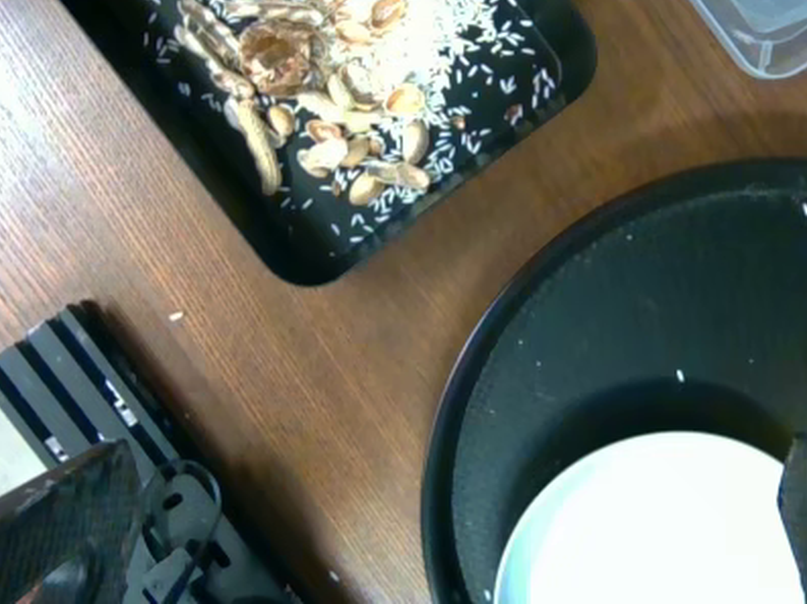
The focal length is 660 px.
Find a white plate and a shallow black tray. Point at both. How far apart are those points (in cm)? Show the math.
White plate: at (649, 529), depth ≈ 35.8 cm
Shallow black tray: at (761, 271), depth ≈ 35.3 cm
Difference in the image plane ≈ 15.3 cm
Depth difference = 35.8 - 35.3 = 0.5 cm
Distance = √(difference in the image plane² + depth difference²) = √(15.3² + 0.5²) = 15.3 cm
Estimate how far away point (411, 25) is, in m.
0.342
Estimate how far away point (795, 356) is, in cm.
35.7
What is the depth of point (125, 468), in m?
0.092
